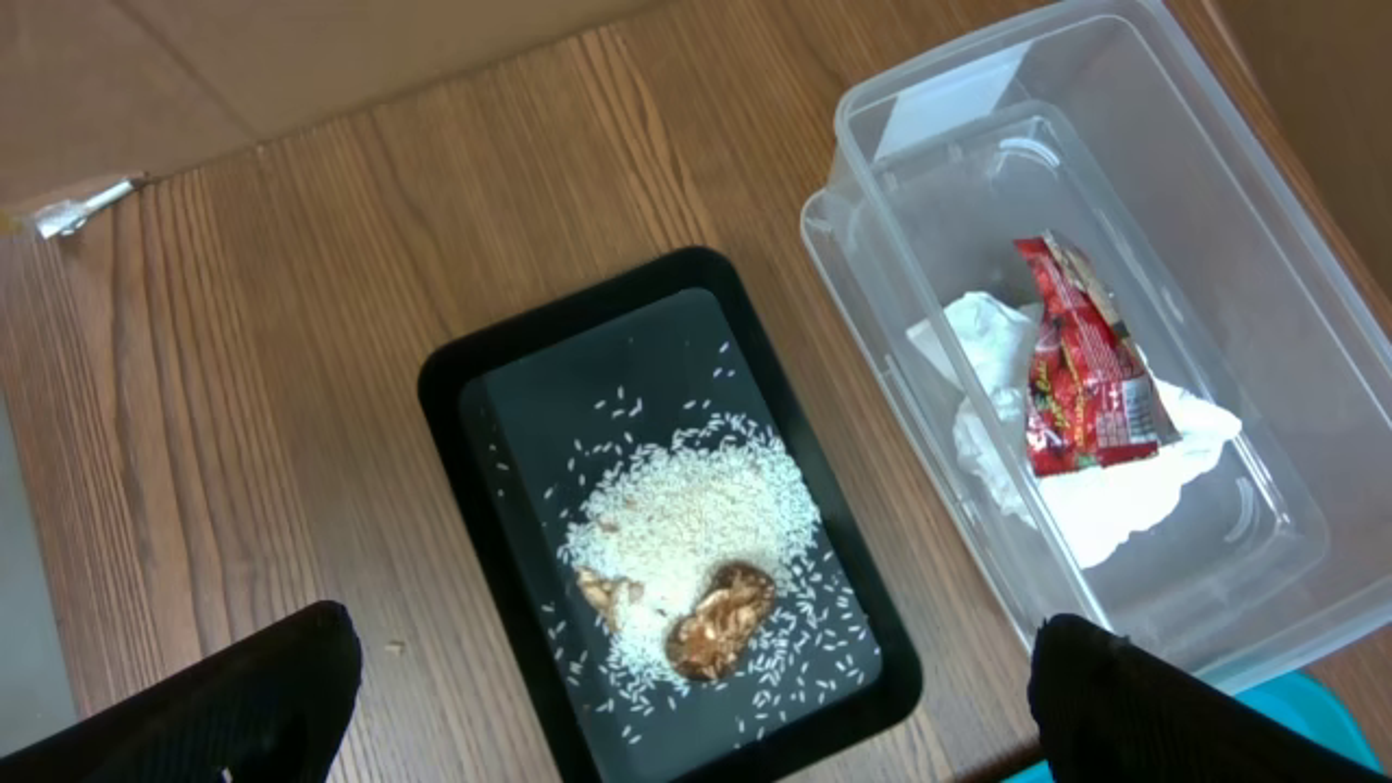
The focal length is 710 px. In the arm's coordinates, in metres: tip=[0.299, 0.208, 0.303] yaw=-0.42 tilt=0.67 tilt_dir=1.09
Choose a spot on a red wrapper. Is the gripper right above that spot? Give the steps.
Red wrapper: at (1099, 423)
Spot straight below the gripper: (670, 572)
Error right in the picture ≈ 0.217 m
Error up in the picture ≈ 0.076 m
Picture right, in the arm's axes = (cos(yaw), sin(yaw)) = (cos(-0.42), sin(-0.42)) = (0.913, -0.408)
Picture up, in the arm's axes = (-sin(yaw), cos(yaw)) = (0.408, 0.913)
Move = error right * picture right + error up * picture up = 0.217 * (0.913, -0.408) + 0.076 * (0.408, 0.913) = (0.229, -0.019) m
Goal = tip + move = (0.299, 0.208) + (0.229, -0.019) = (0.528, 0.189) m
Length of the move = sqrt(0.229^2 + (-0.019)^2) = 0.230 m
Lined up (within 0.02 m)? 0.230 >= 0.02, so no
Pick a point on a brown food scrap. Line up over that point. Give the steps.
Brown food scrap: at (712, 634)
Spot straight below the gripper: (670, 572)
Error right in the picture ≈ 0.023 m
Error up in the picture ≈ -0.031 m
Picture right, in the arm's axes = (cos(yaw), sin(yaw)) = (cos(-0.42), sin(-0.42)) = (0.913, -0.408)
Picture up, in the arm's axes = (-sin(yaw), cos(yaw)) = (0.408, 0.913)
Move = error right * picture right + error up * picture up = 0.023 * (0.913, -0.408) + (-0.031) * (0.408, 0.913) = (0.008, -0.038) m
Goal = tip + move = (0.299, 0.208) + (0.008, -0.038) = (0.307, 0.170) m
Length of the move = sqrt(0.008^2 + (-0.038)^2) = 0.039 m
Lined up to begin with (within 0.02 m)? 0.039 >= 0.02, so no
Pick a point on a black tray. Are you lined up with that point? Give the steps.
Black tray: at (644, 333)
Spot straight below the gripper: (670, 572)
Error right in the picture ≈ -0.017 m
Error up in the picture ≈ 0.138 m
Picture right, in the arm's axes = (cos(yaw), sin(yaw)) = (cos(-0.42), sin(-0.42)) = (0.913, -0.408)
Picture up, in the arm's axes = (-sin(yaw), cos(yaw)) = (0.408, 0.913)
Move = error right * picture right + error up * picture up = -0.017 * (0.913, -0.408) + 0.138 * (0.408, 0.913) = (0.041, 0.133) m
Goal = tip + move = (0.299, 0.208) + (0.041, 0.133) = (0.340, 0.341) m
Length of the move = sqrt(0.041^2 + 0.133^2) = 0.139 m
Lined up (within 0.02 m)? 0.139 >= 0.02, so no
